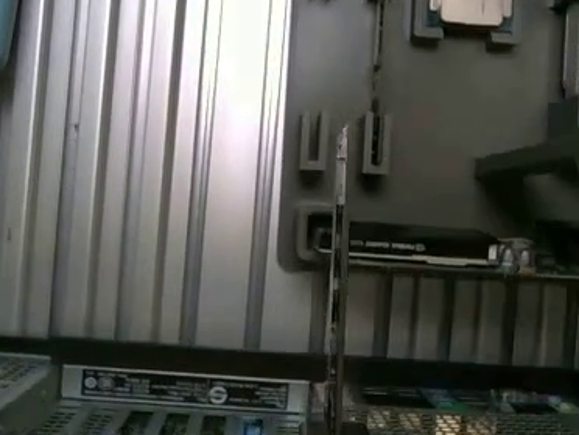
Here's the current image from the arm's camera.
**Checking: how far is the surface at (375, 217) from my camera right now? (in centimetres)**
37 cm

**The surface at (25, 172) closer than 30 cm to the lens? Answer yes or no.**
no

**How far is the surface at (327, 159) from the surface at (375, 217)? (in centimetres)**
5 cm

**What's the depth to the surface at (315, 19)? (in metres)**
0.37 m

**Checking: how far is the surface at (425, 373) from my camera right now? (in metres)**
0.37 m

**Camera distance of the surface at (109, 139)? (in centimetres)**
37 cm

